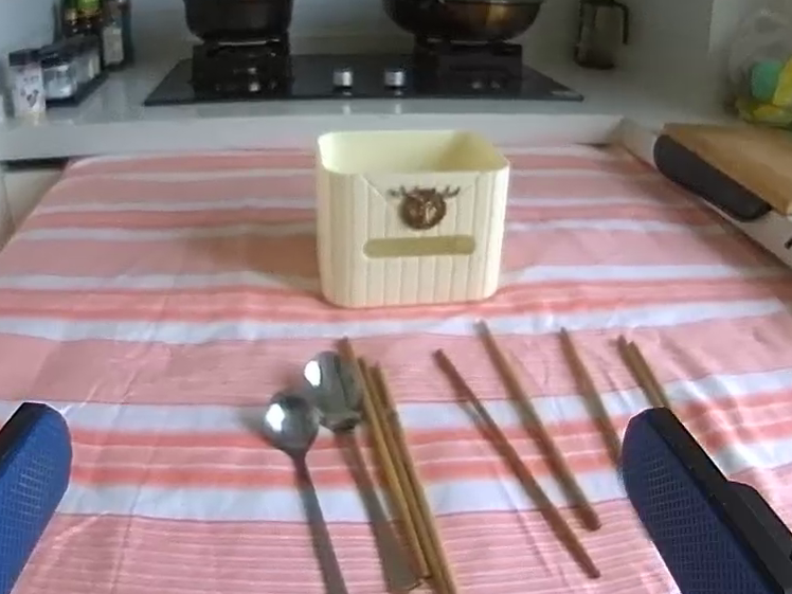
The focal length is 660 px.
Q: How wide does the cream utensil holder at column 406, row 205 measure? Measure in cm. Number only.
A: 15.9
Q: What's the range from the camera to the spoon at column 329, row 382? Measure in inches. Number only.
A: 17.6
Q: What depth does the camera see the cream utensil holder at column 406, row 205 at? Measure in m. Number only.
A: 0.533
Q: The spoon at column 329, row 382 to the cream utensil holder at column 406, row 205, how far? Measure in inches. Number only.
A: 6.4
